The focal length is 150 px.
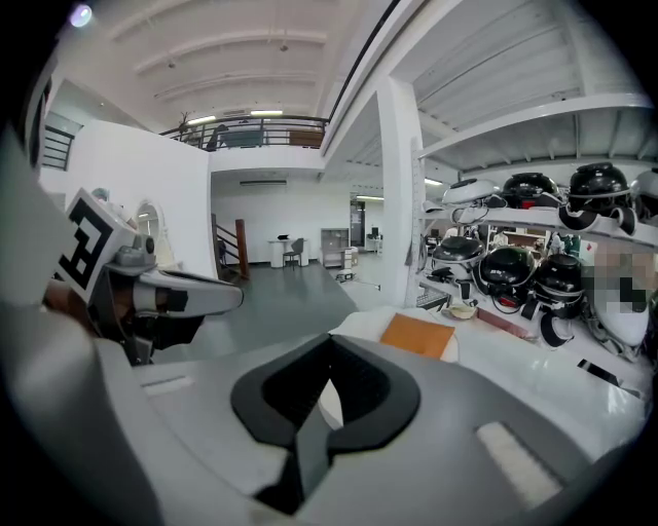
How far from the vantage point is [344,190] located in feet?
14.631

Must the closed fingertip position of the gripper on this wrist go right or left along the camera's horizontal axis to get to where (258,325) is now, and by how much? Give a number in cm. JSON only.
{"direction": "left", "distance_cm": 84.6}

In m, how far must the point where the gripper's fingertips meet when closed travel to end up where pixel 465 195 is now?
0.998

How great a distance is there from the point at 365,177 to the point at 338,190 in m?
0.872

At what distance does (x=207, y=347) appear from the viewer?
1164 mm

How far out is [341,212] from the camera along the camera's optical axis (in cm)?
455.8

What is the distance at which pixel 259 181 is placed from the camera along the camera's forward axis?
3372 millimetres

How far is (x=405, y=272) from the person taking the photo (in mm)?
1093

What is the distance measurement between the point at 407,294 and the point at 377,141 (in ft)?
8.539

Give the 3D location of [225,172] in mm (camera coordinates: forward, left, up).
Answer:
(2633, 2238, 1865)

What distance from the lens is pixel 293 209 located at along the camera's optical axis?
4083 mm

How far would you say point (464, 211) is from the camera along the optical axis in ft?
1.971

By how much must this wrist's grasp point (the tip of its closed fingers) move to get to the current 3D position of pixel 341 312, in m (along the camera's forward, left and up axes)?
(1.845, -0.134, -0.627)

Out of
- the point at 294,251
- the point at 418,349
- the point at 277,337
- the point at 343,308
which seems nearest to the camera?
the point at 418,349

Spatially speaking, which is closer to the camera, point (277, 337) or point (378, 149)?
point (277, 337)

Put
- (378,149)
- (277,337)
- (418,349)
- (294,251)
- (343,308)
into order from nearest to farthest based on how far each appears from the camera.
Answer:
(418,349)
(277,337)
(343,308)
(378,149)
(294,251)

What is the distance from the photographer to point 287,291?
257.2 centimetres

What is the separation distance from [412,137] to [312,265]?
3.723 m

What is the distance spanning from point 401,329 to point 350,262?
12.773ft

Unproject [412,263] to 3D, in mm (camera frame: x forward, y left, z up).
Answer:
(1040, -579, -22)

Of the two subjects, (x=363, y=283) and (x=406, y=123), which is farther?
(x=363, y=283)

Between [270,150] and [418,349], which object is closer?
[418,349]

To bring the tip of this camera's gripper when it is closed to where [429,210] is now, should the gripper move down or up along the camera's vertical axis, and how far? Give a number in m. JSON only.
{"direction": "up", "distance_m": 0.355}

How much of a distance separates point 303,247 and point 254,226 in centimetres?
146.0

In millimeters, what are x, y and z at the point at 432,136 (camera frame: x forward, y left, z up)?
(1615, -1418, 1764)

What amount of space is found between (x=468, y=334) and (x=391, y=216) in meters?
1.054

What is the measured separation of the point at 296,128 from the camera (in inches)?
109.66
